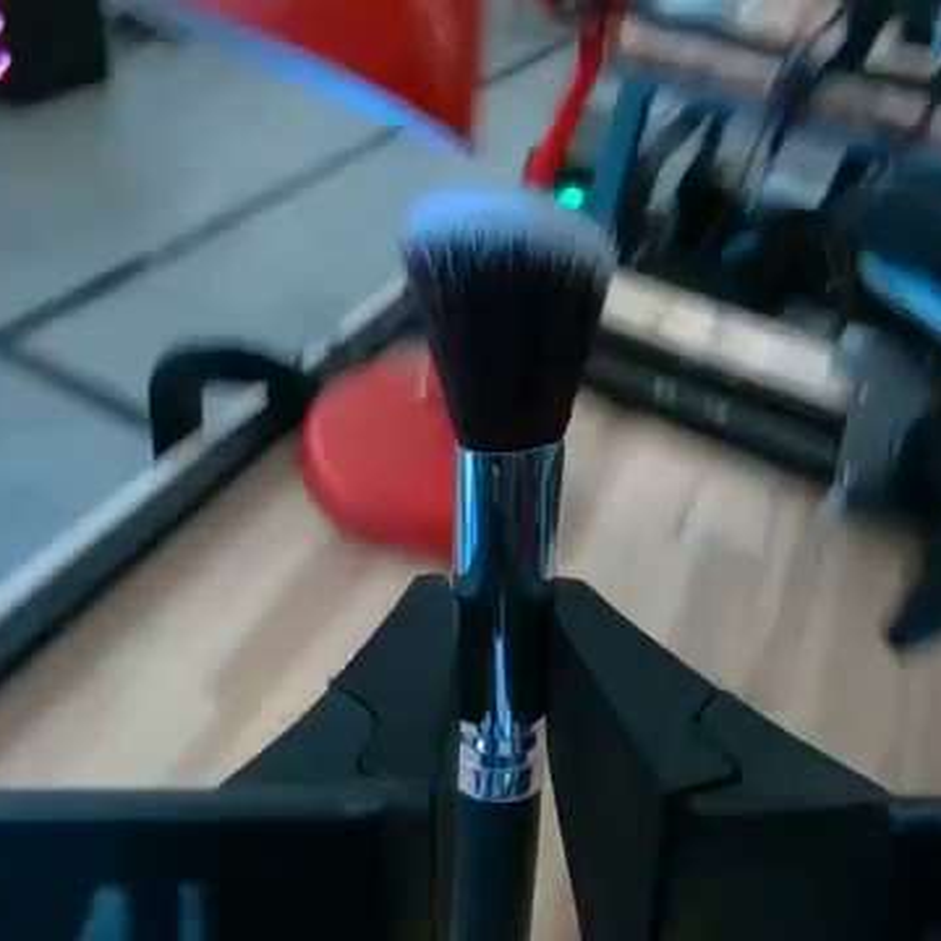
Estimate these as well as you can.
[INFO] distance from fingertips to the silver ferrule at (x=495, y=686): 1.0 cm.
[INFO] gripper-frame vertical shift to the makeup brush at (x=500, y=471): 2.3 cm up.
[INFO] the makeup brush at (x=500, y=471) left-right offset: 0.3 cm to the left.
